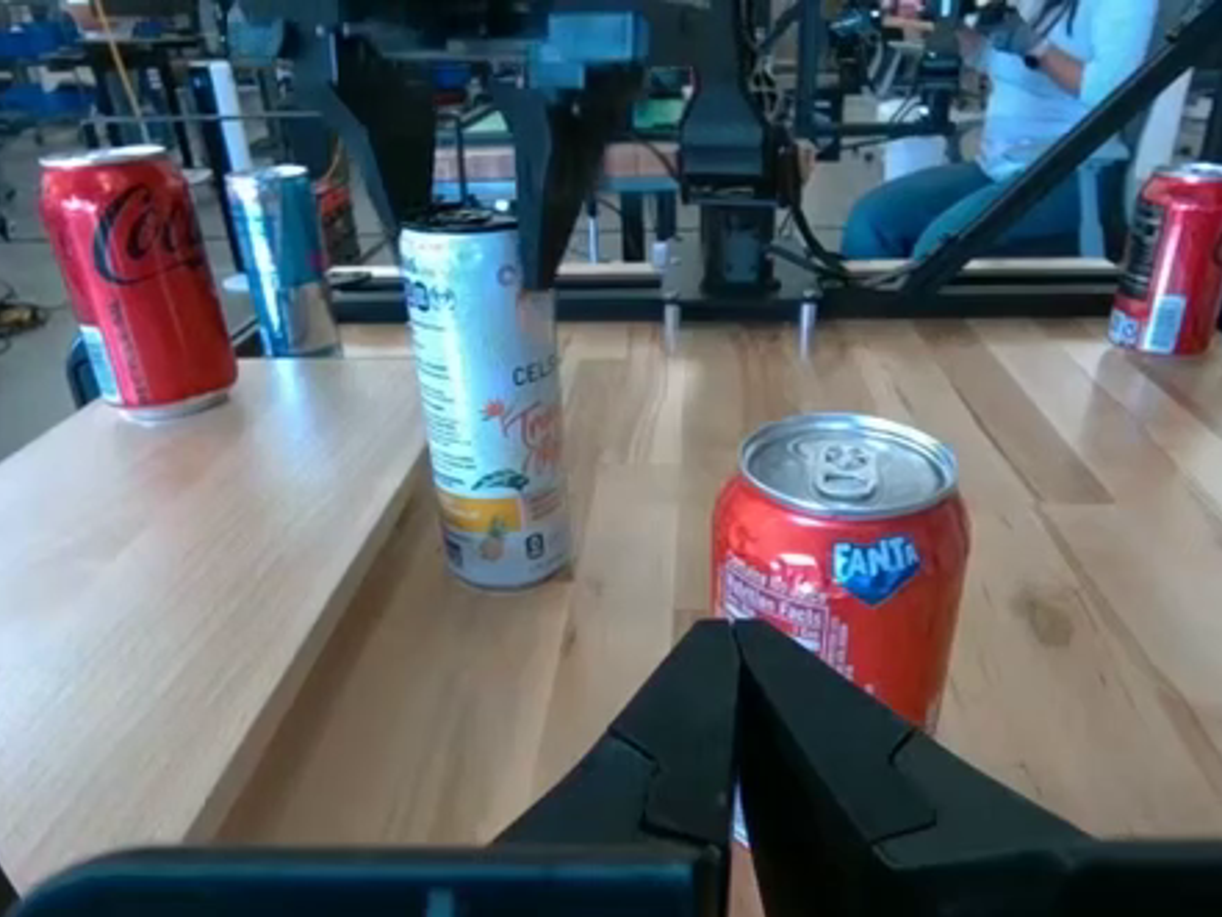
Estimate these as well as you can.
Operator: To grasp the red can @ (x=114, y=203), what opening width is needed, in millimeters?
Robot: 63 mm
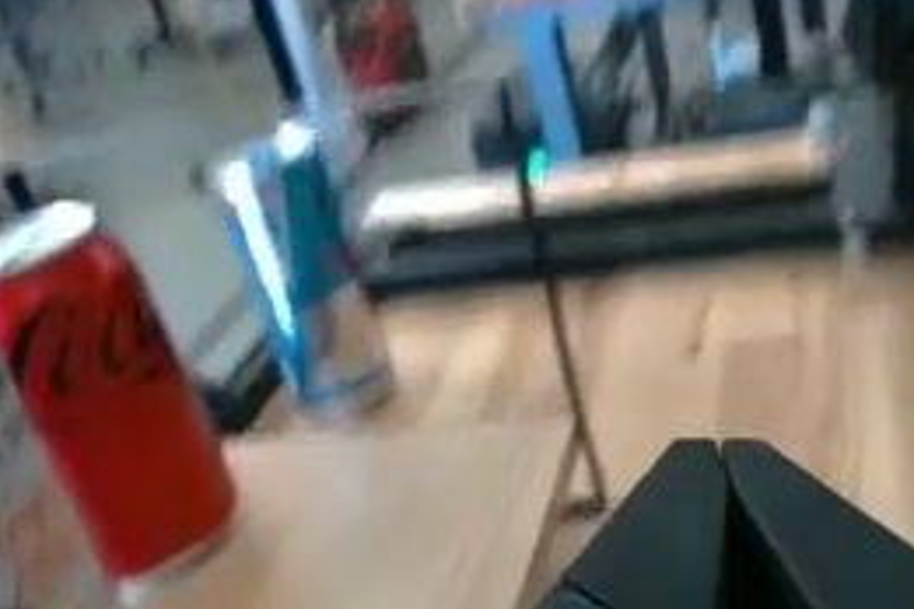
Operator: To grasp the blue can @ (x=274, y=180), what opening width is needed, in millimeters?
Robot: 51 mm
